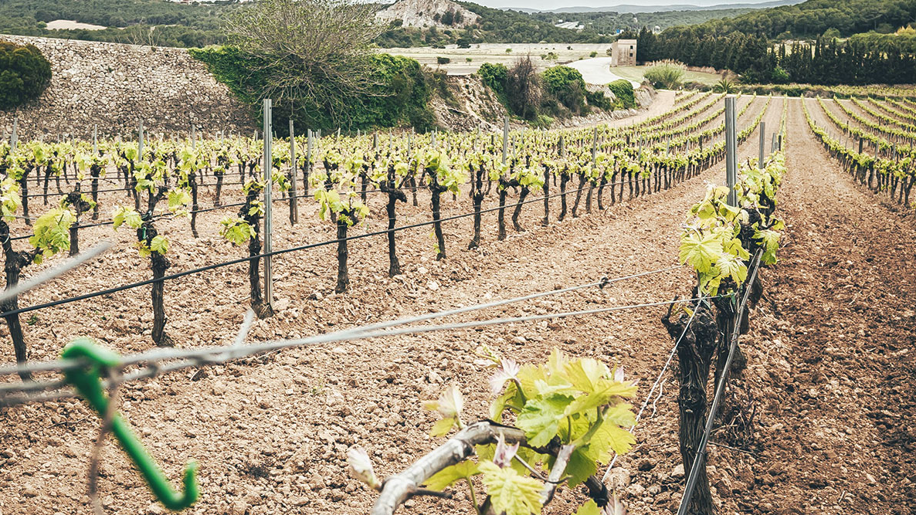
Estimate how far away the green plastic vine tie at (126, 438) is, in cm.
104.3
